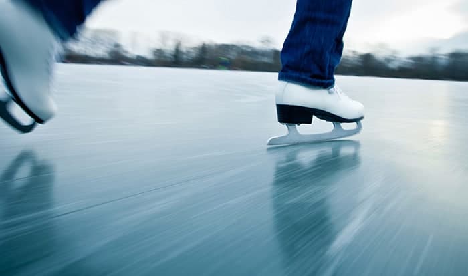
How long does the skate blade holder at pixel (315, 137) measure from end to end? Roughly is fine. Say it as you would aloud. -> One foot.
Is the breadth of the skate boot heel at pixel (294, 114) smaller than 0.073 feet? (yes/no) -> No.
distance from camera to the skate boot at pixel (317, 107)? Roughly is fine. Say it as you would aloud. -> Five feet.
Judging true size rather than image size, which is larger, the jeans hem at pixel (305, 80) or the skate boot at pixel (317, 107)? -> The skate boot.
